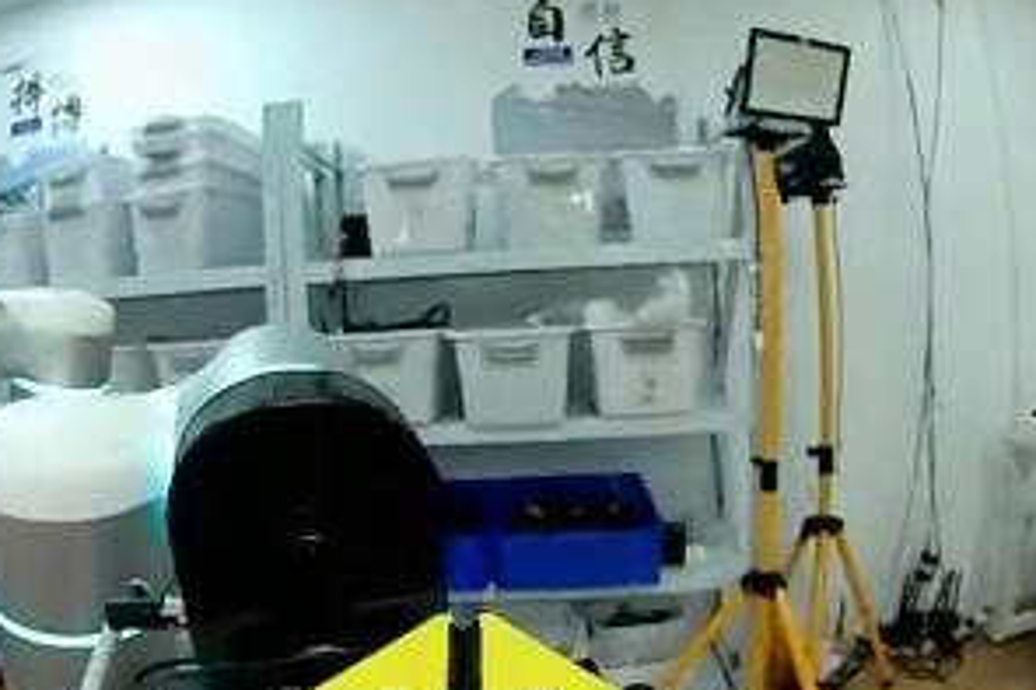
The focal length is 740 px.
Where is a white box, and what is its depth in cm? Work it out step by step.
Position in the image: (512, 369)
Endpoints: (462, 380), (567, 374)
Apparent size = √((567 − 462)² + (380 − 374)²) = 105 px
Real size ≈ 24.5 cm
Distance from the camera = focal length × real size ÷ apparent size = 740 × 24.5 ÷ 105 = 172.7 cm
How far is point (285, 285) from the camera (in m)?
1.814
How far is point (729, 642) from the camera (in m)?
2.044
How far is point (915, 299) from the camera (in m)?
2.196
